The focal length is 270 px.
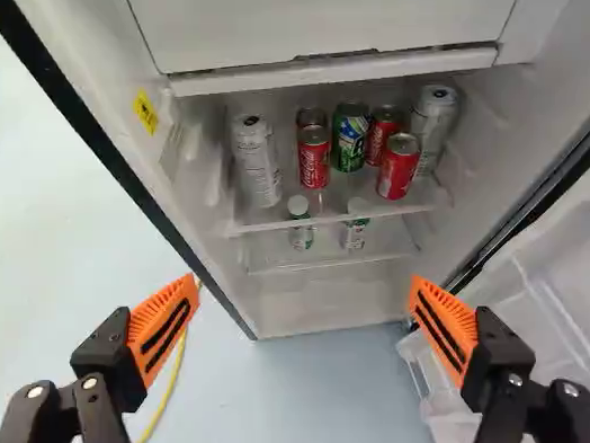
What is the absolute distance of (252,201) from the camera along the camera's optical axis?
0.47 metres

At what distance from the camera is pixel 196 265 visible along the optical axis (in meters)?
0.39

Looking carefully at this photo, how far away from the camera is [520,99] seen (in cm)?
29.8

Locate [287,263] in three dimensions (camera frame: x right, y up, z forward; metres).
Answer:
(-0.017, -0.097, 0.618)

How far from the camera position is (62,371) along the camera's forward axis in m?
0.69

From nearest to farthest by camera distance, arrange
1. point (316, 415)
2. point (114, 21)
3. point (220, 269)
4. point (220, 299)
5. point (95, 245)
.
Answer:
point (114, 21) → point (220, 269) → point (220, 299) → point (316, 415) → point (95, 245)

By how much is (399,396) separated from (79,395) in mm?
688

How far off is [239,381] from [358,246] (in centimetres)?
43.3

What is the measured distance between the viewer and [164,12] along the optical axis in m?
0.22

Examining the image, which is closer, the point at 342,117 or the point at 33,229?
the point at 342,117

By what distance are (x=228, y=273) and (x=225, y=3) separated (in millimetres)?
352

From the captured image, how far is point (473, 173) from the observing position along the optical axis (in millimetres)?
394

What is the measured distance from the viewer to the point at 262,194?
447 millimetres

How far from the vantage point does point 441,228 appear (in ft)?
1.65

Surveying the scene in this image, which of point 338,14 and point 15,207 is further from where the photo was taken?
point 15,207

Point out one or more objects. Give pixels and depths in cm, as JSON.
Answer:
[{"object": "tall white can", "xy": [257, 162], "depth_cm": 39.5}, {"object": "tall silver can", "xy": [432, 120], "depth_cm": 39.5}, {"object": "yellow sticker", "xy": [145, 113], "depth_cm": 24.3}, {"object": "red can", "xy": [314, 158], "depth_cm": 44.1}]

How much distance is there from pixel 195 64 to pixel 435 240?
503 mm

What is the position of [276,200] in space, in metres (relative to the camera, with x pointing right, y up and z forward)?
(-0.032, 0.037, 0.470)
